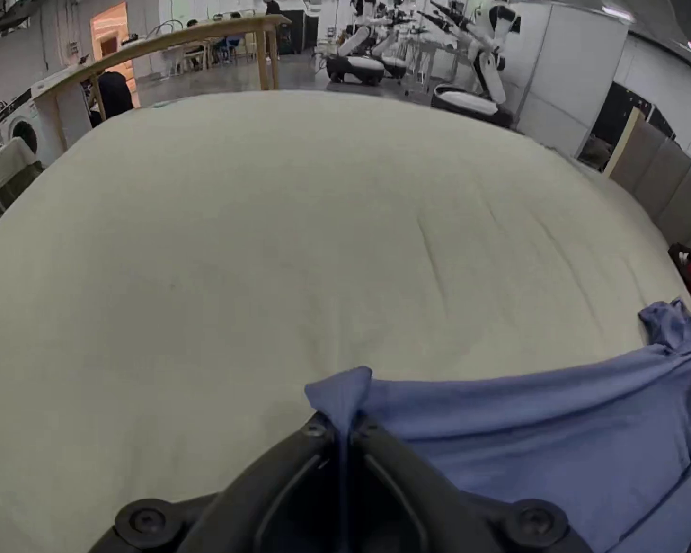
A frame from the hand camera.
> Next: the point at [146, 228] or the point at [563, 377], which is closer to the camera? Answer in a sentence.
The point at [563, 377] sits closer.
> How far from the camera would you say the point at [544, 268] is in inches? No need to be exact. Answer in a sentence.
The camera is 10 inches from the point at [544, 268].
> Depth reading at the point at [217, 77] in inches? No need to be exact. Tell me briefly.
Maybe 137 inches.
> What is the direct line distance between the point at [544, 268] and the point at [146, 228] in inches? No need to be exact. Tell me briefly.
approx 17 inches
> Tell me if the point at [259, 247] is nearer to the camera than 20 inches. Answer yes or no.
yes
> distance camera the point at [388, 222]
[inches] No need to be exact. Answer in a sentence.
It's about 10 inches away.
